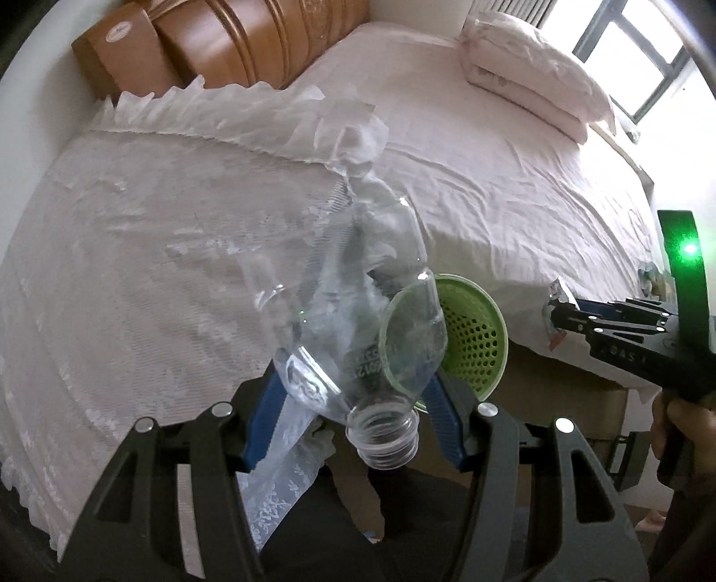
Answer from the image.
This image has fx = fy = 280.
1. Estimate the camera's range to the spot at pixel (469, 448).
A: 107 millimeters
B: 62 millimeters
B
2. From where this photo was taken, how far away is the spot at pixel (189, 398)?
A: 157 millimeters
B: 80 millimeters
C: 41 millimeters
D: 308 millimeters
A
3. I'd like the distance from the camera to the spot at pixel (536, 361).
A: 1559 millimeters
B: 1007 millimeters
C: 650 millimeters
D: 2413 millimeters
B
4. how far away is the spot at pixel (544, 128) from the spot at pixel (394, 103)
A: 685 millimeters
B: 1431 millimeters
A
5. The spot at pixel (484, 188) — depth?
A: 1233 millimeters
B: 630 millimeters
B
